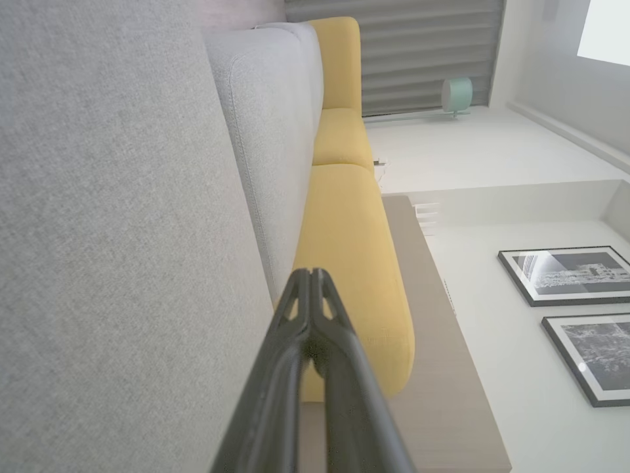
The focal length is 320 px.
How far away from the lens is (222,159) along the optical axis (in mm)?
344

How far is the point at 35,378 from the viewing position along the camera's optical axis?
0.124 m

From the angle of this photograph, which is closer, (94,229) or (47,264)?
(47,264)

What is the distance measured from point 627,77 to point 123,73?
3.080 metres

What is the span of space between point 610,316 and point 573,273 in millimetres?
298

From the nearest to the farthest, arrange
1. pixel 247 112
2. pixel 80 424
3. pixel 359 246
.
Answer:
pixel 80 424 < pixel 247 112 < pixel 359 246

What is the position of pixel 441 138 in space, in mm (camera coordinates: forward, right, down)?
(2839, 1104, -848)

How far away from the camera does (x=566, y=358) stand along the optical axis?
1264mm

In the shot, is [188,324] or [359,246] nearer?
[188,324]

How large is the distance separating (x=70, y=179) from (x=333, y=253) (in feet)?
2.967

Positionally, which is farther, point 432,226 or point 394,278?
point 432,226

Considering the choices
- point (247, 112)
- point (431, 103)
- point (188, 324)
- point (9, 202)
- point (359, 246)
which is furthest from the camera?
point (431, 103)

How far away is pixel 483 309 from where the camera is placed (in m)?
1.542

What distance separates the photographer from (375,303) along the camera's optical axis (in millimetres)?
844

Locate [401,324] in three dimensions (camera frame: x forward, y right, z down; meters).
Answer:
(0.817, 0.223, 0.226)

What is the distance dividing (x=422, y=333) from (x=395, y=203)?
38.68 inches

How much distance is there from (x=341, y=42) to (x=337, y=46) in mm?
40

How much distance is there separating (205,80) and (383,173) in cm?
210.8

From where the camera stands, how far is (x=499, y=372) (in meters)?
1.250

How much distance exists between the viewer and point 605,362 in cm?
120.8

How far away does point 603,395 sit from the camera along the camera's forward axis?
1.102 meters

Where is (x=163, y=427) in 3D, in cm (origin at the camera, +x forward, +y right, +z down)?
(20.1, -10.0, 12.6)

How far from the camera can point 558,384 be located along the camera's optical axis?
1184 mm
